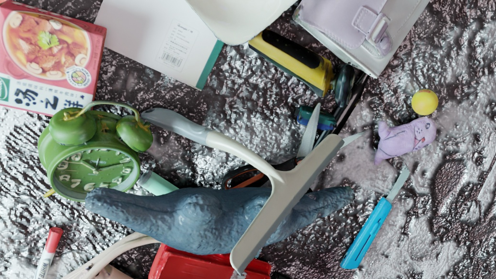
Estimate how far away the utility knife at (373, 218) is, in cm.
76.3
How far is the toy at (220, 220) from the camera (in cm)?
59.3
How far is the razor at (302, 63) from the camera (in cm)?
59.7
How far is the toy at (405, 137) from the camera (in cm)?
69.8
